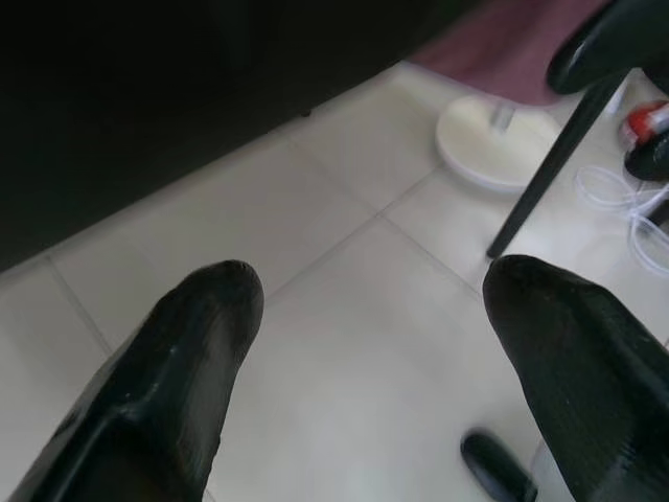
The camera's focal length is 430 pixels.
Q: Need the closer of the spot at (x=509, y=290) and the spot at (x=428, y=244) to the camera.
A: the spot at (x=509, y=290)
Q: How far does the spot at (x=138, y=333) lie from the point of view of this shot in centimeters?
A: ~6.8 cm
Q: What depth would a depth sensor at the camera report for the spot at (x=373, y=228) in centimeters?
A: ~86.5 cm
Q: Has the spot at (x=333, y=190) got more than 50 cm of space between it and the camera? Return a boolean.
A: true
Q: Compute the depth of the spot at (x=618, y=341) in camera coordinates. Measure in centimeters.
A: ~6.4 cm
